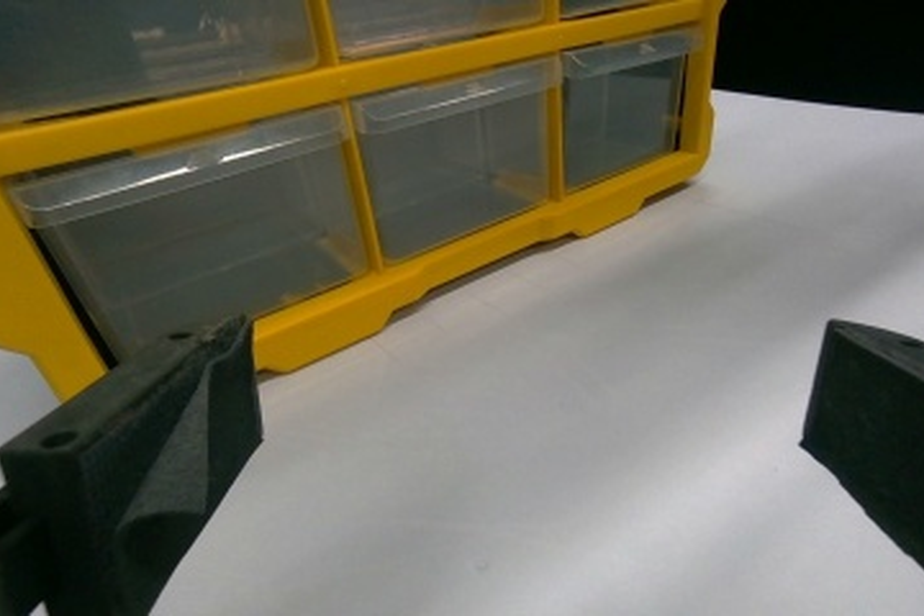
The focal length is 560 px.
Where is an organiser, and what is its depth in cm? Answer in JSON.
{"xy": [196, 234], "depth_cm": 21.6}
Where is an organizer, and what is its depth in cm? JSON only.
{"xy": [288, 196], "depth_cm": 23.3}
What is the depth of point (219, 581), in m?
0.168
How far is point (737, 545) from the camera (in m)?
0.162
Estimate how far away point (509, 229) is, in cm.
30.9
